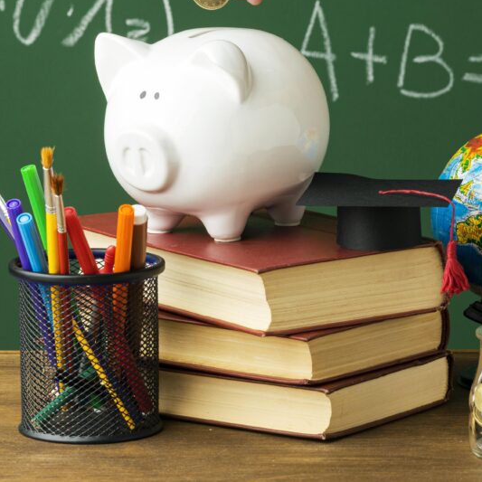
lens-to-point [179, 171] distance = 94 cm.
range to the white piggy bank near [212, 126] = 93 cm.
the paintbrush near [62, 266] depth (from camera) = 90 cm.
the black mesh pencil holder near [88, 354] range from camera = 89 cm.
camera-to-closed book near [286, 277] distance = 90 cm.
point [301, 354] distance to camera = 91 cm.
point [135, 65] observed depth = 97 cm.
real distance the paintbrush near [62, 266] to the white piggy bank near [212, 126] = 12 cm.
